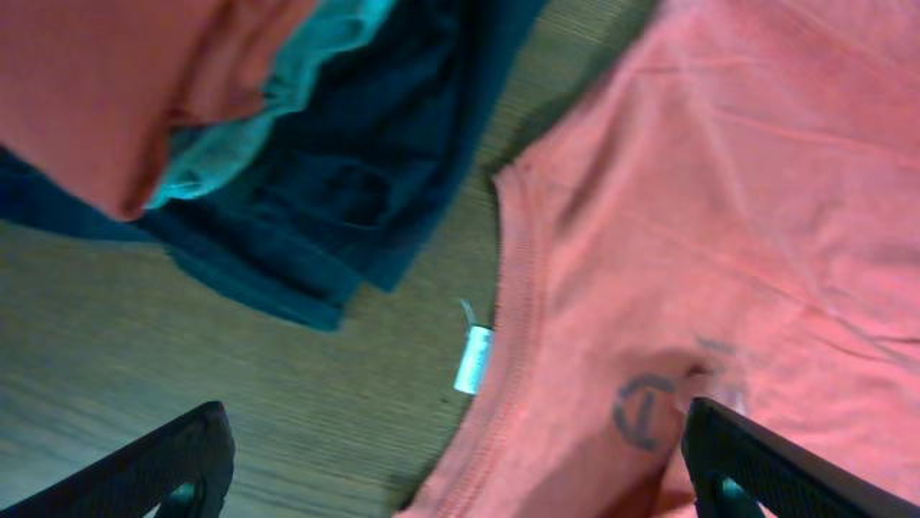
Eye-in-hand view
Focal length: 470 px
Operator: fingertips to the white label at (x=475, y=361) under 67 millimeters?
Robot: no
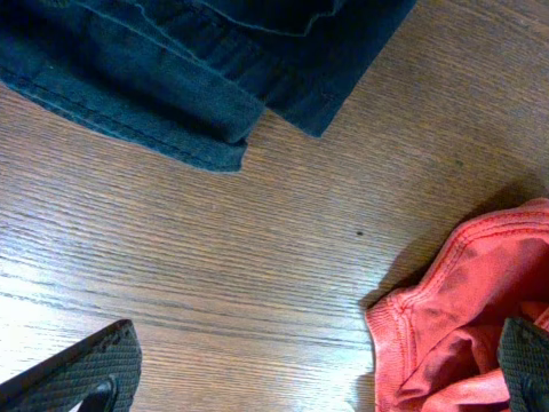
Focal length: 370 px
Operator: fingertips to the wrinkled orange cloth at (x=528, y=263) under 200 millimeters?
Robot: yes
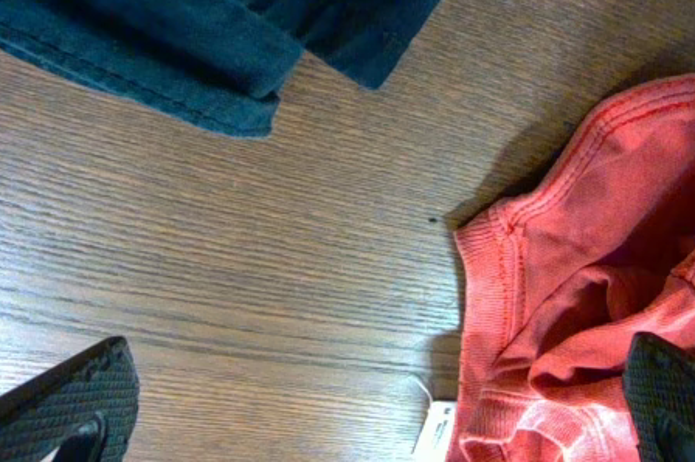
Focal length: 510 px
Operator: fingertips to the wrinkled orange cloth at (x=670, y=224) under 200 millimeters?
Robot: yes
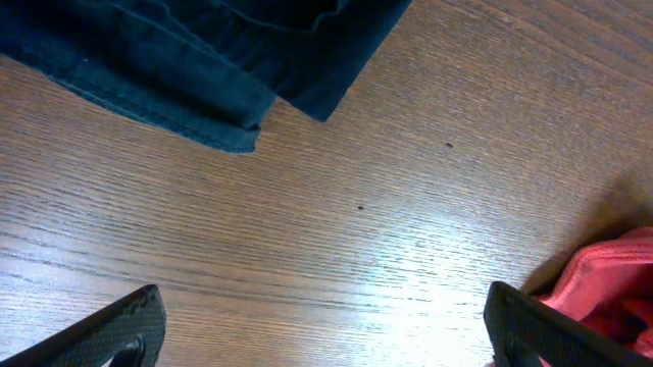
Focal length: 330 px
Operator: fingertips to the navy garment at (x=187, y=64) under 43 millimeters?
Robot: no
